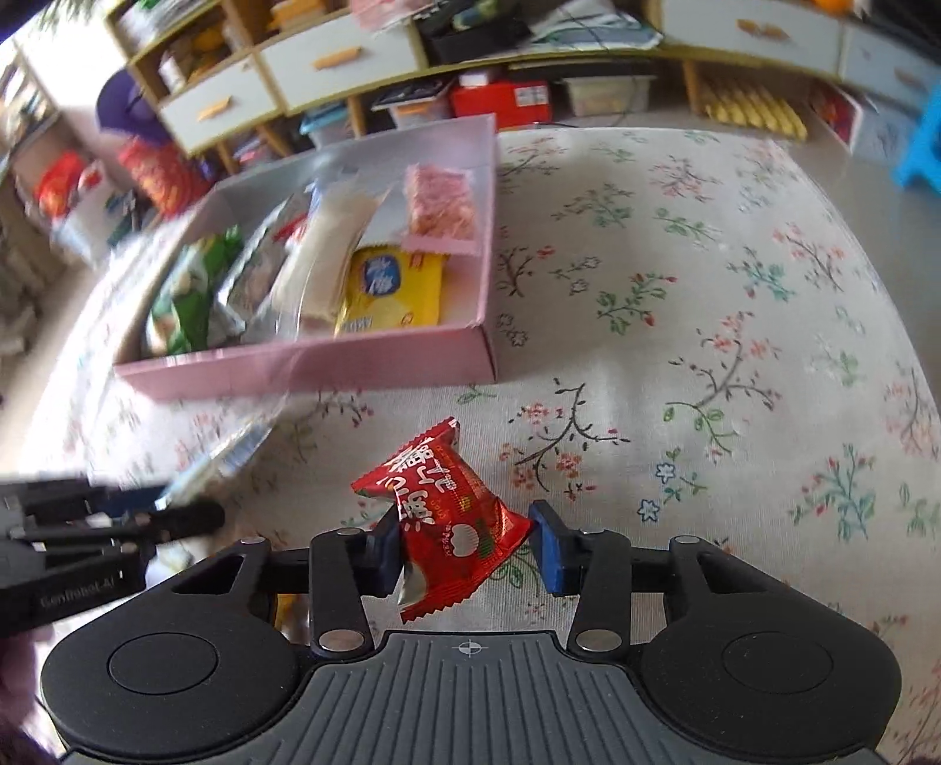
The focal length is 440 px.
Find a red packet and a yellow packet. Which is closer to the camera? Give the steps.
Red packet: at (450, 509), depth ~ 12.2 cm
Yellow packet: at (391, 289), depth ~ 21.8 cm
Compare the depths: 12.2 < 21.8
Answer: red packet
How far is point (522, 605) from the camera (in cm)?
15.8
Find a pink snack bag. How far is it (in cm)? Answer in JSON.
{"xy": [441, 203], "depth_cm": 22.2}
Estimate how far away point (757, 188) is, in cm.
23.6
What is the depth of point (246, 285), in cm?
24.3
